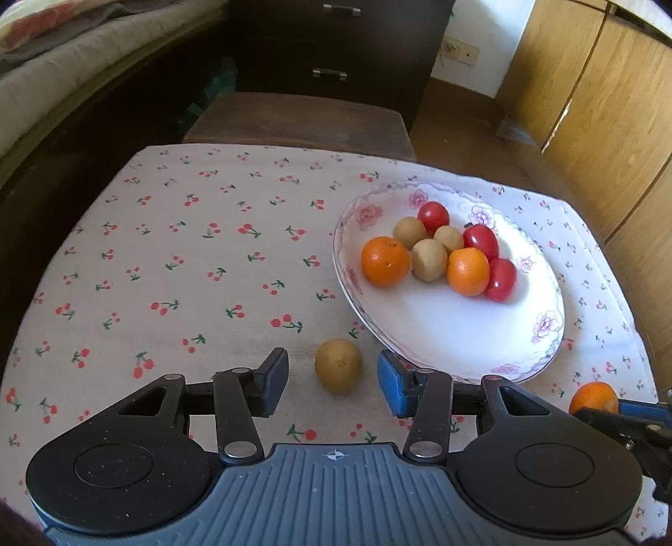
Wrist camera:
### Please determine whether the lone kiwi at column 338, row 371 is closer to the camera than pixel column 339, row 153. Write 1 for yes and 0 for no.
1

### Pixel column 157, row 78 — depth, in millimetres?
352 mm

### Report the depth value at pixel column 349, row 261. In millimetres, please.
207 mm

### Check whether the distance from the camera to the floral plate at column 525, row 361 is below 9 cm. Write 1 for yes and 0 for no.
0

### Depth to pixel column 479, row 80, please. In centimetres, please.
102.8 cm

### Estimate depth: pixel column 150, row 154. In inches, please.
11.4 in

